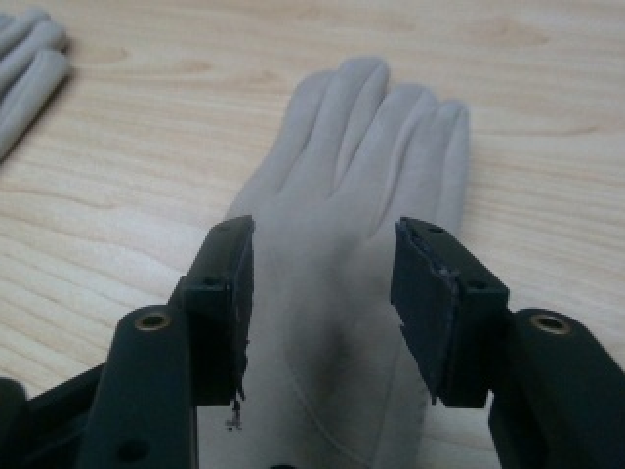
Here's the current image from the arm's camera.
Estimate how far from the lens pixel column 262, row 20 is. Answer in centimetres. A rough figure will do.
24 centimetres

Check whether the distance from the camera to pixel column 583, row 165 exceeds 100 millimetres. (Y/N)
Y

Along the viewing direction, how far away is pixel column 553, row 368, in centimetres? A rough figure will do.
6 centimetres

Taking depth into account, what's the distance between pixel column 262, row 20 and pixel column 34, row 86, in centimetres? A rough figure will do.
13 centimetres

